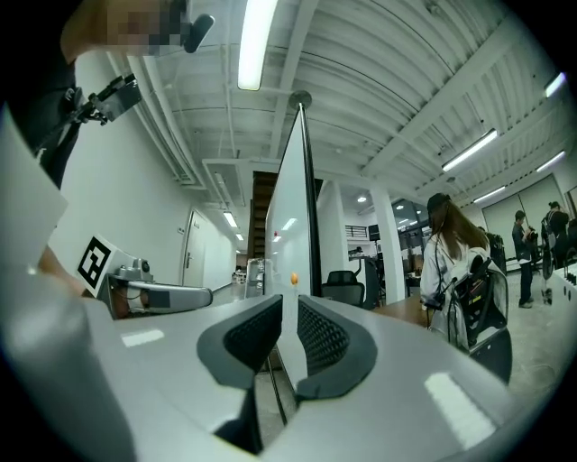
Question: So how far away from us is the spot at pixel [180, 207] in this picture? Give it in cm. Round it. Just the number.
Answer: 211

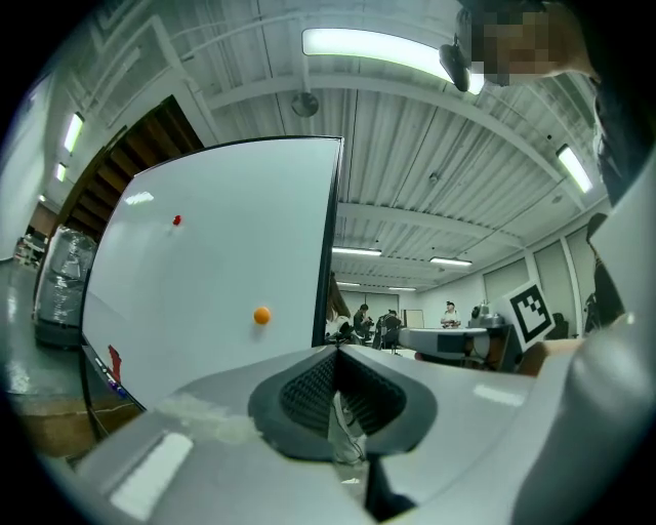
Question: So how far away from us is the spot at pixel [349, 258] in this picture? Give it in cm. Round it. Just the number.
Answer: 375

